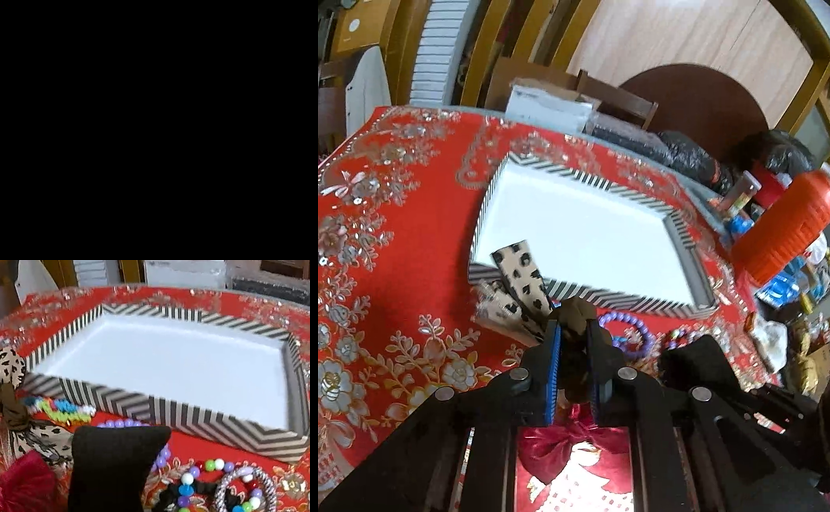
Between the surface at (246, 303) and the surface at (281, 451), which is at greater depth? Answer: the surface at (246, 303)
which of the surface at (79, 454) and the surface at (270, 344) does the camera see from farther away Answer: the surface at (270, 344)
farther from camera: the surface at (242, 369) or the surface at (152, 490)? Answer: the surface at (242, 369)
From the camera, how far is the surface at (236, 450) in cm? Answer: around 21.6 centimeters
